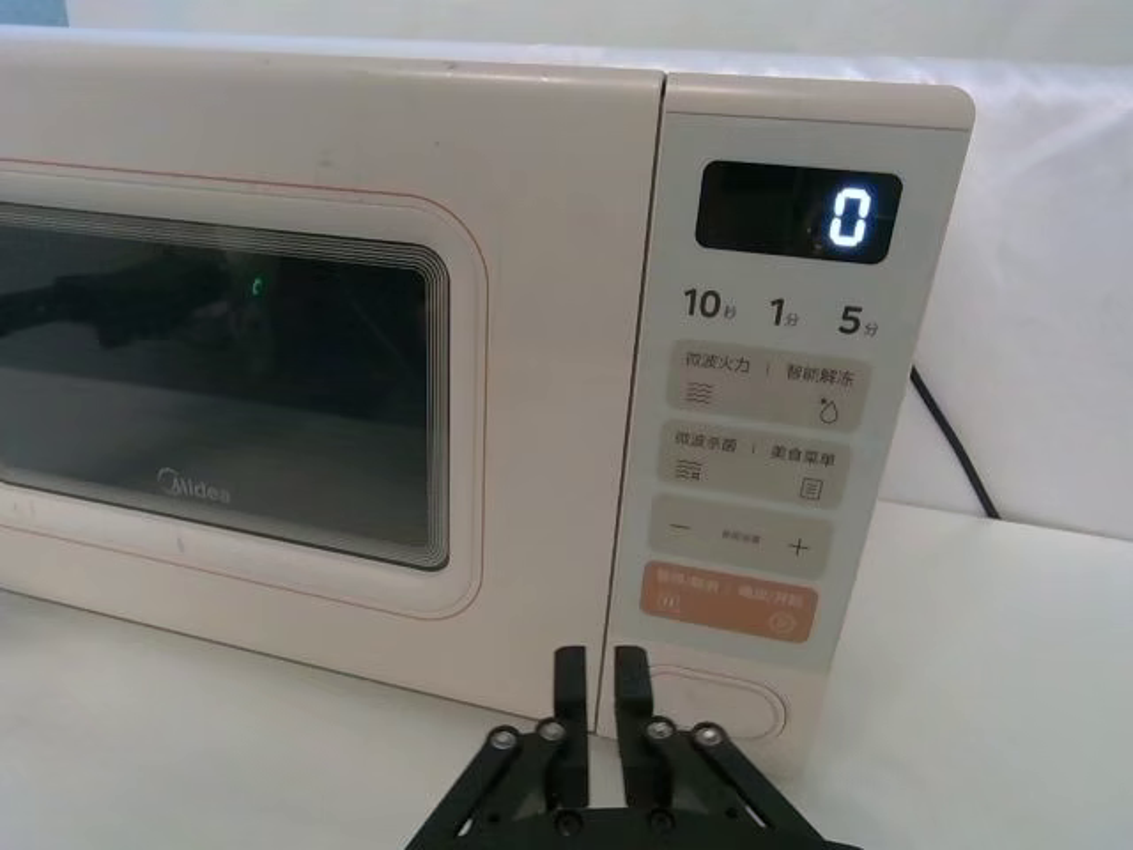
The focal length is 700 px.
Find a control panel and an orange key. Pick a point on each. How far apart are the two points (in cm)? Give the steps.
Control panel: at (779, 443), depth ≈ 21.5 cm
Orange key: at (730, 601), depth ≈ 24.0 cm
Gap across the image ≈ 5.6 cm
Depth gap = 24.0 - 21.5 = 2.5 cm
Distance = √(gap across the image² + depth gap²) = √(5.6² + 2.5²) = 6.1 cm
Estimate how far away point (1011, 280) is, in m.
0.439
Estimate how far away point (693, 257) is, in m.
0.202
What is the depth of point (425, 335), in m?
0.235
